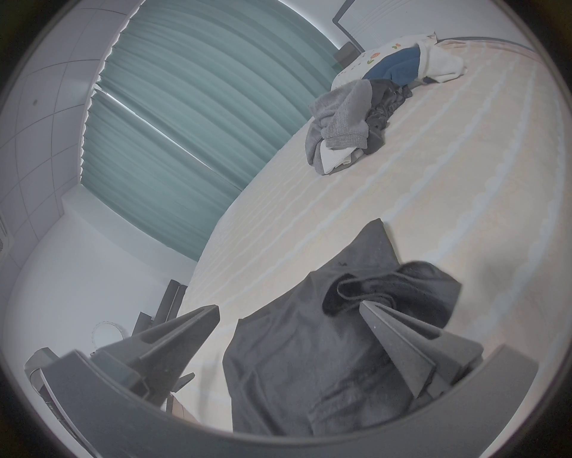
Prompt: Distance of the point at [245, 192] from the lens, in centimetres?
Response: 123.6 centimetres

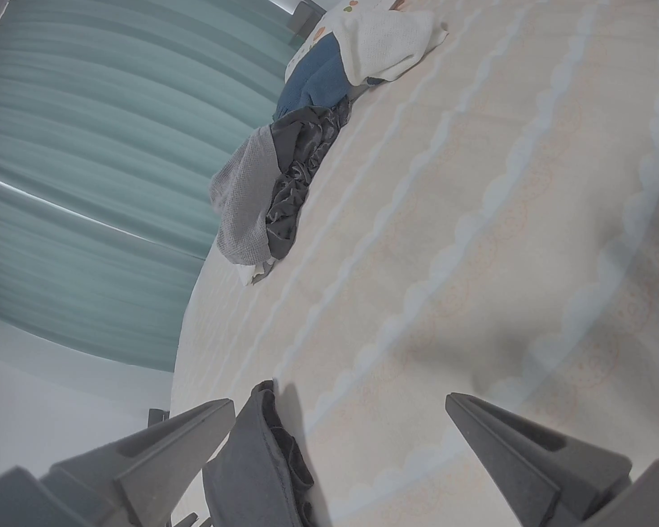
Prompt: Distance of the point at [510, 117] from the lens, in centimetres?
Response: 12.2 centimetres

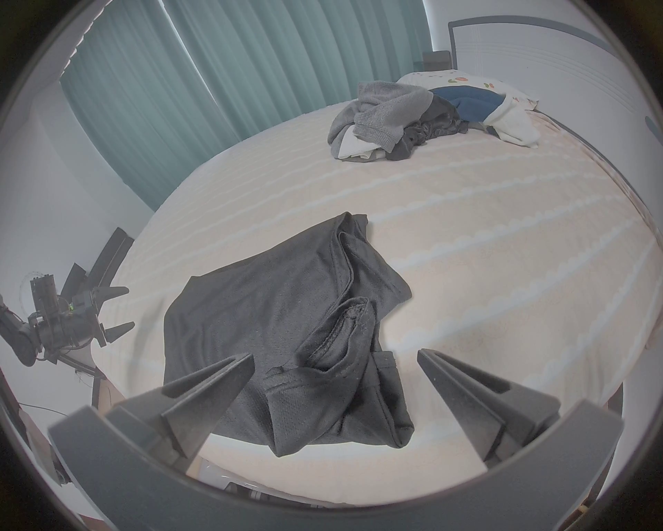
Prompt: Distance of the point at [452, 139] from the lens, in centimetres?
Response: 29.5 centimetres

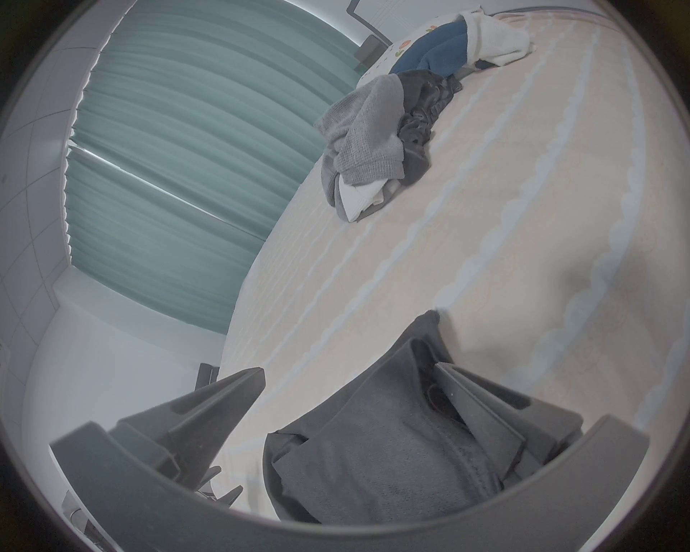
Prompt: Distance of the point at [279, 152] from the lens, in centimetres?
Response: 116.9 centimetres

